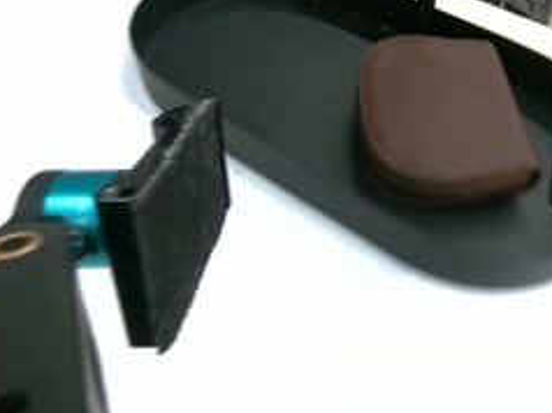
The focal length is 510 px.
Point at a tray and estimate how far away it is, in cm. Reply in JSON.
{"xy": [242, 31], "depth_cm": 34.2}
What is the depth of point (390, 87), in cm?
26.7
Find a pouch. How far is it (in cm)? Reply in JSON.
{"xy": [446, 119], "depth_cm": 25.3}
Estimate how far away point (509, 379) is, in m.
0.197
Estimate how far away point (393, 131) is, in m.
0.247
